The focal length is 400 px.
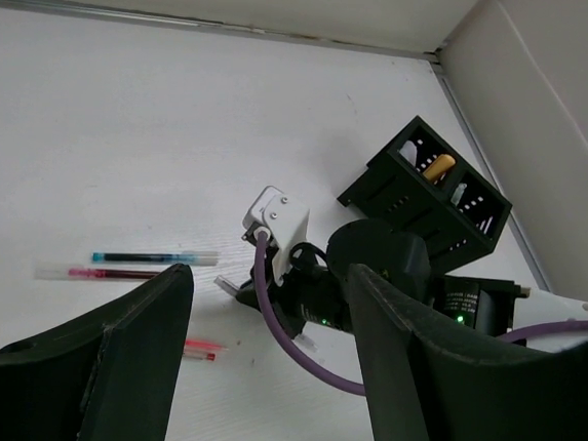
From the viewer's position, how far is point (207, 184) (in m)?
0.532

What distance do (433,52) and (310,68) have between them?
1.265ft

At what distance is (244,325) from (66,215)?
237 millimetres

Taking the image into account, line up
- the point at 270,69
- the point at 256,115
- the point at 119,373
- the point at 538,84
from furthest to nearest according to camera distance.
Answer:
the point at 538,84 → the point at 270,69 → the point at 256,115 → the point at 119,373

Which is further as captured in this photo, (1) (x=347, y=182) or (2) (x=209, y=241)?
(1) (x=347, y=182)

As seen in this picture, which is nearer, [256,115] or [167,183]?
[167,183]

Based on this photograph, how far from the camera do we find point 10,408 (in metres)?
0.052

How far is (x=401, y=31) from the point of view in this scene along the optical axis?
839mm

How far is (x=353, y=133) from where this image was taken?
2.258 feet

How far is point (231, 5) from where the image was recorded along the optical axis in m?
0.659

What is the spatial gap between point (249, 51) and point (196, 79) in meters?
0.123

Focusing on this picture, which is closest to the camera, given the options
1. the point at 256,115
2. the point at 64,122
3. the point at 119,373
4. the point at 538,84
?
the point at 119,373

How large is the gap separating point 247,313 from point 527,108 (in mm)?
678

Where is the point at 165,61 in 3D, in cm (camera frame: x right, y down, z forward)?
(-19.0, -23.6, 59.0)

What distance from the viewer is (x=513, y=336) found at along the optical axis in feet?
0.943

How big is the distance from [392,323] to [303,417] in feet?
1.369

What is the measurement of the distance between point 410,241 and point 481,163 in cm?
61.6

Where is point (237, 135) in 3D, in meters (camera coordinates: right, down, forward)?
(-0.082, -0.123, 0.586)

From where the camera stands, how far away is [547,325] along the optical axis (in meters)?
0.284

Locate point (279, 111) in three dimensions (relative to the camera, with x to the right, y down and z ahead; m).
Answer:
(-0.023, -0.174, 0.641)

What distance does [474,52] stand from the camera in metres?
0.870

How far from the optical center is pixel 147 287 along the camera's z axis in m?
0.114
